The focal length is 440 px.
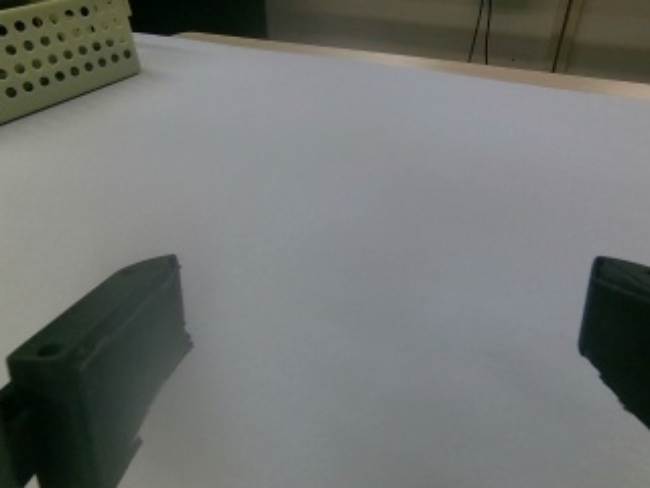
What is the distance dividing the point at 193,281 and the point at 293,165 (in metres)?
0.12

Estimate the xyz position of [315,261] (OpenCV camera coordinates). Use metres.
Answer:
(-0.004, 0.009, 0.223)

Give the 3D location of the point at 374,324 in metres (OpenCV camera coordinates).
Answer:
(0.021, 0.034, 0.188)

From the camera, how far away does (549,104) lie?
1.112 ft

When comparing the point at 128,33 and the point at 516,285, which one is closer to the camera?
the point at 516,285

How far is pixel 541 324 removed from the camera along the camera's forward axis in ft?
0.59

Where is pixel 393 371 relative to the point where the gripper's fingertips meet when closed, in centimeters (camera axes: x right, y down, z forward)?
(1.4, 4.3, 5.8)

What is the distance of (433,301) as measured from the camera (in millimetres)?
196

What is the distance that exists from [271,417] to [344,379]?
0.03 meters

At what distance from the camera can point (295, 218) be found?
252 millimetres

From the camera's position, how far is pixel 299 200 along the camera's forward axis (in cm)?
26.6

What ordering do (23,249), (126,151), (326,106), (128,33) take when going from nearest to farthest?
(23,249), (126,151), (326,106), (128,33)

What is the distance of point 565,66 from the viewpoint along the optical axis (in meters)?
1.30

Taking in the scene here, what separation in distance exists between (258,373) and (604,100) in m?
0.33

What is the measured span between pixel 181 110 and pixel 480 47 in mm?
1238

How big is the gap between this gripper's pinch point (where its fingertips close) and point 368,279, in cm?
9.9

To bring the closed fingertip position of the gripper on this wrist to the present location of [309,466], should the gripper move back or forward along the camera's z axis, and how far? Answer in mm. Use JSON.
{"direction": "forward", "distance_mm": 33}

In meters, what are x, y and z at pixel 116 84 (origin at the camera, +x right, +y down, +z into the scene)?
(-0.212, -0.163, 0.456)

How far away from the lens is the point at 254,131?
1.131 feet

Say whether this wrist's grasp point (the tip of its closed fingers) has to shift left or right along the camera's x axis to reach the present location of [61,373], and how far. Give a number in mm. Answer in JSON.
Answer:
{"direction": "left", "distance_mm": 47}

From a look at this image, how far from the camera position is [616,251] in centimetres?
21.0

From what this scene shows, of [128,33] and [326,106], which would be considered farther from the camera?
[128,33]

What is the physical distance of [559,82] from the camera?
43.2 cm

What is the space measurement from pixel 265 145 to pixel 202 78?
0.578ft

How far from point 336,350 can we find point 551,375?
0.08 meters

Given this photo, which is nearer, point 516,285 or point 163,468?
point 163,468

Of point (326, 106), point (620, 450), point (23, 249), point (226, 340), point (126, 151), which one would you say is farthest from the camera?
point (326, 106)
